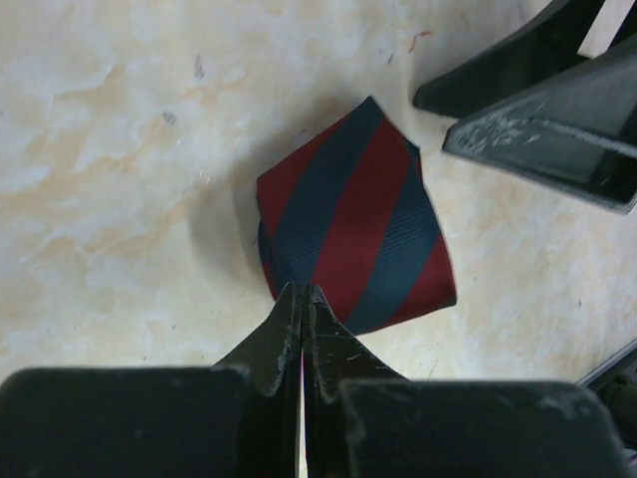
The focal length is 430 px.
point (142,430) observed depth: 0.030 m.
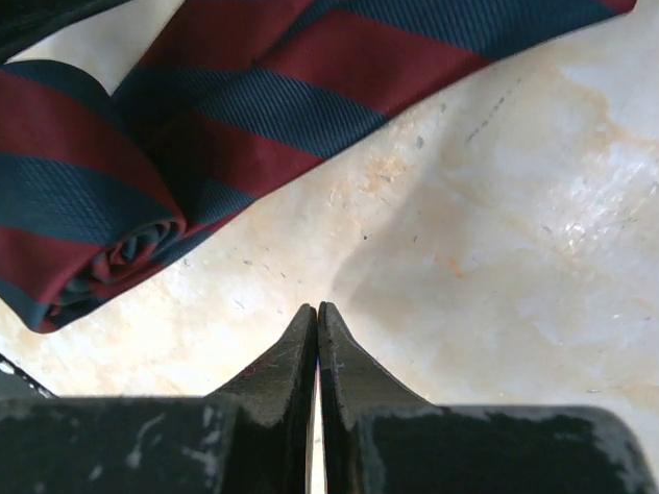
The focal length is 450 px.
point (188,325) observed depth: 0.195 m.
